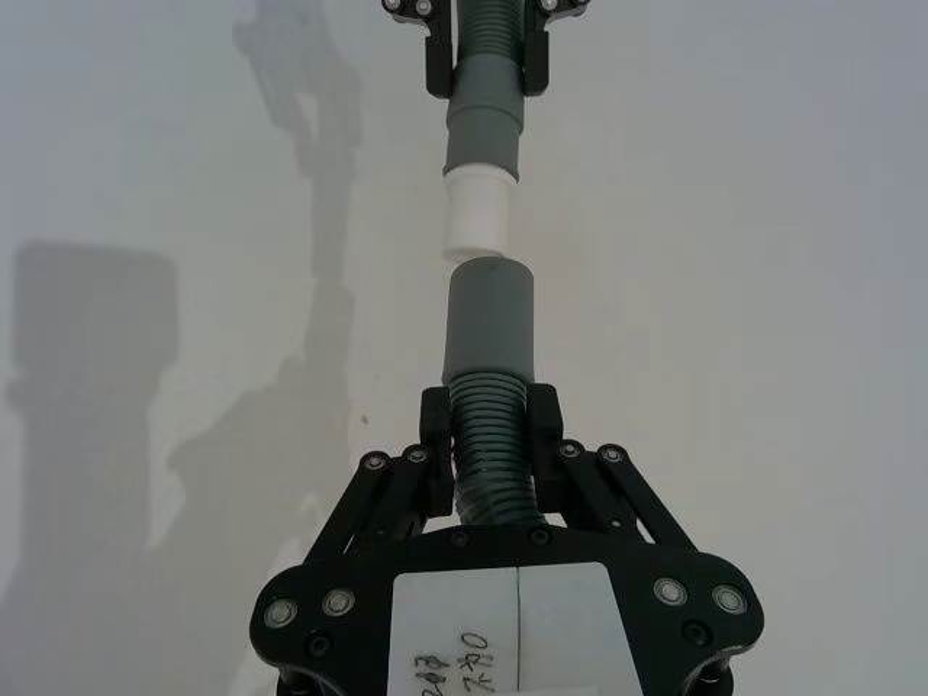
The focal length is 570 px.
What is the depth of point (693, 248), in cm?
39.1
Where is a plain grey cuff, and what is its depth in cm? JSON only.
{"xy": [489, 318], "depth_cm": 16.4}
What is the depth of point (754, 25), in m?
0.412
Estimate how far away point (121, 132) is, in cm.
21.4
